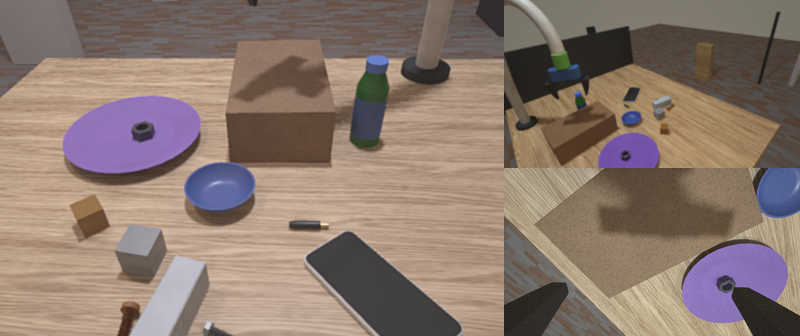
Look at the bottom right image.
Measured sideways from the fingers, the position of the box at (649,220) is 0.3 cm to the left.
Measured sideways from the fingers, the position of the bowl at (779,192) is 21.0 cm to the right.
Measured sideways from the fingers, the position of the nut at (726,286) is 16.5 cm to the right.
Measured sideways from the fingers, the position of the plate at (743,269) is 19.4 cm to the right.
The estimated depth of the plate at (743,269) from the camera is 31.5 cm.
